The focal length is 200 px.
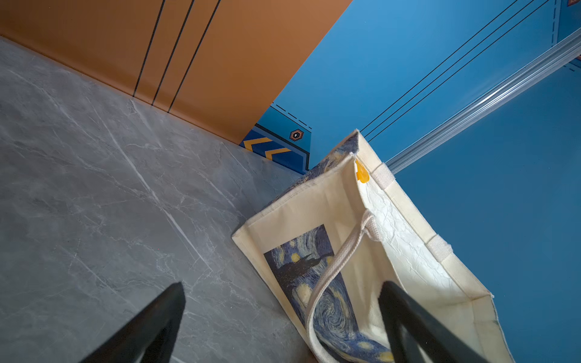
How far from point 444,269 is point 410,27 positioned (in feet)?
1.65

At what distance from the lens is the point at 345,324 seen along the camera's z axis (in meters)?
0.26

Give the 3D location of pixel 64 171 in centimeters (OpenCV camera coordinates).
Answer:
(-31.5, -0.8, 29.1)

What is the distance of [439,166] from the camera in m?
0.75

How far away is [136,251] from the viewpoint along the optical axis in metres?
0.30

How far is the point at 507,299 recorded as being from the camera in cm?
54.9

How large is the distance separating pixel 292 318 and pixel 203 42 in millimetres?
541

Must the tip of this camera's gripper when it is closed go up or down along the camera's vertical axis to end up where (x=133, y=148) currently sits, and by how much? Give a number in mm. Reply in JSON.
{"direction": "up", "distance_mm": 102}

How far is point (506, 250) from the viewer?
0.57 meters

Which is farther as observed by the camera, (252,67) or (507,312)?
(507,312)

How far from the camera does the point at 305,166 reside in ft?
2.52

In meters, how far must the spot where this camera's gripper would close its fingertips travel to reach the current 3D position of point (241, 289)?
0.32

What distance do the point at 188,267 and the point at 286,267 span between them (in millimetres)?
159

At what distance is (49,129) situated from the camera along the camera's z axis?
306mm

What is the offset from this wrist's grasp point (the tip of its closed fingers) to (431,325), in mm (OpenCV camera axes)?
(51, -3, -25)

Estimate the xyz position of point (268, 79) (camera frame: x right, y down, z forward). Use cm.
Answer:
(-3.9, -22.4, 49.4)

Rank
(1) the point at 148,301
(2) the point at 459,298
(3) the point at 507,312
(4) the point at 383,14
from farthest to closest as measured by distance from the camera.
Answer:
(3) the point at 507,312 → (4) the point at 383,14 → (2) the point at 459,298 → (1) the point at 148,301

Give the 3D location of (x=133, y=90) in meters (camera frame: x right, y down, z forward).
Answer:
(-0.336, -0.183, 0.455)

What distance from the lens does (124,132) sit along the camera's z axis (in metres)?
0.39

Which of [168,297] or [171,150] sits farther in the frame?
[171,150]

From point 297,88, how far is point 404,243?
41.3cm

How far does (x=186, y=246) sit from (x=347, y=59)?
52.2cm

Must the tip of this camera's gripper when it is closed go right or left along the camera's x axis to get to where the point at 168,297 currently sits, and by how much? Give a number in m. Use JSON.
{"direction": "left", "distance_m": 0.046}

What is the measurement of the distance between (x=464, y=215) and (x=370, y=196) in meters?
0.49

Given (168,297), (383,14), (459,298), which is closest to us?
(168,297)

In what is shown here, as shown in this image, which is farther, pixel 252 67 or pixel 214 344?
pixel 252 67

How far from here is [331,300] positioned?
283mm
